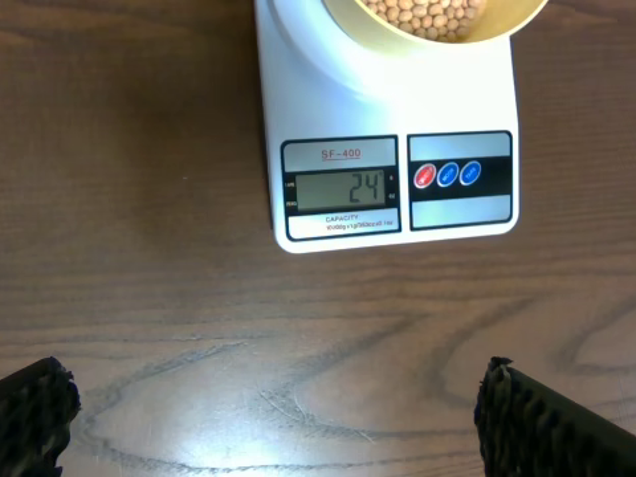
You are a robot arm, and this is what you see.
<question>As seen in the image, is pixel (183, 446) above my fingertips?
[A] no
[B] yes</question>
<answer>[A] no</answer>
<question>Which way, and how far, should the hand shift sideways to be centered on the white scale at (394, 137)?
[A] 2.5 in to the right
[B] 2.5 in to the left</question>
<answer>[A] 2.5 in to the right</answer>
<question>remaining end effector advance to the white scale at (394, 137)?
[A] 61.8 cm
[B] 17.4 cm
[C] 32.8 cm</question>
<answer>[B] 17.4 cm</answer>
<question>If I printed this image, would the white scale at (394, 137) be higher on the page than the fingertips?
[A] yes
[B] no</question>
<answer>[A] yes</answer>
